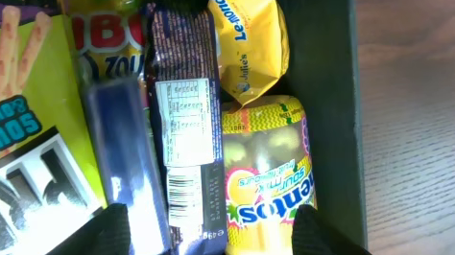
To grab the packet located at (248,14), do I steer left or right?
right
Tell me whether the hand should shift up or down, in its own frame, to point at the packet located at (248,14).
up
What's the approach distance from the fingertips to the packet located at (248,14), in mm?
84
